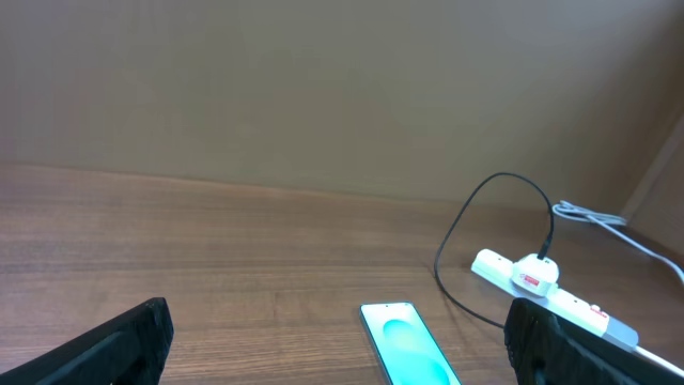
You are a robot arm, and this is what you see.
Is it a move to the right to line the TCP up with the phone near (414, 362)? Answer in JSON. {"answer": true}
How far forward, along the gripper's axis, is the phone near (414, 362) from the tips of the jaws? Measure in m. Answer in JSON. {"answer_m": 0.160}
